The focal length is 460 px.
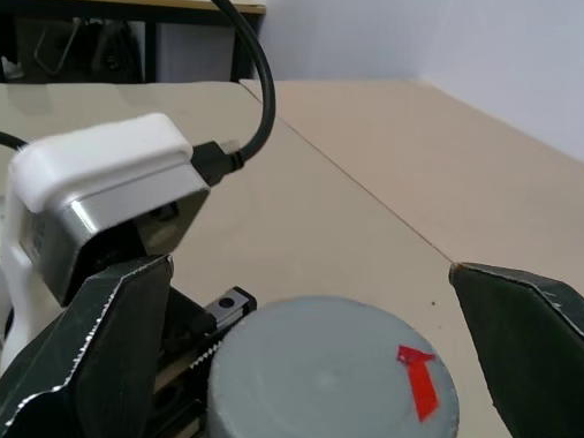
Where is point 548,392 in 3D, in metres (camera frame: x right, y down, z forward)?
(0.041, 0.027, 0.072)

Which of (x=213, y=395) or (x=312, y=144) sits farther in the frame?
(x=312, y=144)

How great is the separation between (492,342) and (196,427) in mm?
100

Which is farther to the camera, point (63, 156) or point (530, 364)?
point (63, 156)

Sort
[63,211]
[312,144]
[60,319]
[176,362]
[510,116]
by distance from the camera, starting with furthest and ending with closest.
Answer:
[510,116], [312,144], [176,362], [63,211], [60,319]

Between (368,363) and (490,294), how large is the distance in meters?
0.027

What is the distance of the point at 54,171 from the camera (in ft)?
0.323

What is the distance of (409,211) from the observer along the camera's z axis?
45.1 centimetres

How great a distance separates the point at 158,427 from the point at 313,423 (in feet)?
0.274

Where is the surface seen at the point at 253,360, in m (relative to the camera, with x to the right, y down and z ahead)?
(-0.007, 0.025, 0.081)

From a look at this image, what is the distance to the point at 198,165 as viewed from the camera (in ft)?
0.469

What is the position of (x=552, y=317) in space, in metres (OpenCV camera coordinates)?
(0.040, 0.015, 0.071)

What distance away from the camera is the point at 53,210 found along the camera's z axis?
10.0cm

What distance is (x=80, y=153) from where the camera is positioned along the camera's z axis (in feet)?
0.338

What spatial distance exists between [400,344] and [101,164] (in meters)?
0.077

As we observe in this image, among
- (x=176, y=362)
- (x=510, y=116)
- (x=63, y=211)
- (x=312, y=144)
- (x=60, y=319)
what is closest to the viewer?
(x=60, y=319)

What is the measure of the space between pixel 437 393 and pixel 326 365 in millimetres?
20

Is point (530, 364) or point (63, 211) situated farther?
point (63, 211)

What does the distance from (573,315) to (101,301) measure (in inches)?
2.85

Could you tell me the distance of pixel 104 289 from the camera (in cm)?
7.3

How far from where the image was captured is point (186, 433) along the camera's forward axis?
0.141m

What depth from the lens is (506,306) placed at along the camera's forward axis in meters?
0.083

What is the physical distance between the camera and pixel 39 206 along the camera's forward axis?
0.328ft
